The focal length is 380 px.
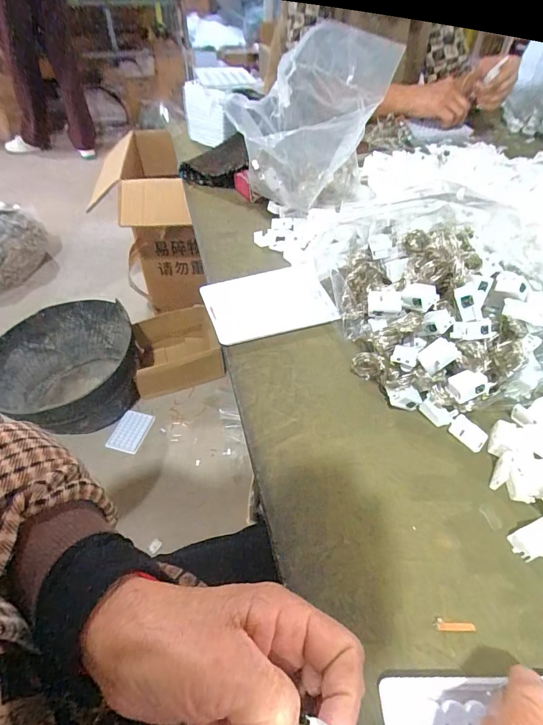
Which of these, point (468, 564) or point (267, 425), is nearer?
point (468, 564)

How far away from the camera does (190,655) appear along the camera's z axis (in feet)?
0.527

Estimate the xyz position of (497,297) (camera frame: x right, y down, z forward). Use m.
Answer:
(0.185, -0.053, 0.314)

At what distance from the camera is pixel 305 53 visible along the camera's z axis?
0.376 m

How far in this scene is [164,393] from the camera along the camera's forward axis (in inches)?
46.83

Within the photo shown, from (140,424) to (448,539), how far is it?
101.0 centimetres

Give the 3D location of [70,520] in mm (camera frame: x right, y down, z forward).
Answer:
(-126, 99, 240)

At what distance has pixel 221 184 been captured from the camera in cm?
59.8

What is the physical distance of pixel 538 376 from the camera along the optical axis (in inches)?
12.47

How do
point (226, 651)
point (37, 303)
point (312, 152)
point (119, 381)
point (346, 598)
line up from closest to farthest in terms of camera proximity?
point (226, 651), point (346, 598), point (312, 152), point (119, 381), point (37, 303)

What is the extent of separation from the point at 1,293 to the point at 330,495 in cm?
170.7

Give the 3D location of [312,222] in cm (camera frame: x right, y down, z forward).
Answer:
(5.4, -18.3, 50.0)

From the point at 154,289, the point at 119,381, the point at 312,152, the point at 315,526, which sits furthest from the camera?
the point at 154,289

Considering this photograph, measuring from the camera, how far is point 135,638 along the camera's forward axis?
16.9 cm

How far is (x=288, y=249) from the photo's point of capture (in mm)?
488

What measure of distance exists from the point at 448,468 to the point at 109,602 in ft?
0.803

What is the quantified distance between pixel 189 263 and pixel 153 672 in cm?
119.0

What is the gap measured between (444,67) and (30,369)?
1403mm

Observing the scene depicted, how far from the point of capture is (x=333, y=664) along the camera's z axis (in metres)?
0.179

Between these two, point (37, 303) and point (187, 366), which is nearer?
point (187, 366)

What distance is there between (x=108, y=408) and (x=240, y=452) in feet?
1.275

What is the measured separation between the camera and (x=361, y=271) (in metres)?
0.371

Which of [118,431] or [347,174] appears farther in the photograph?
[118,431]
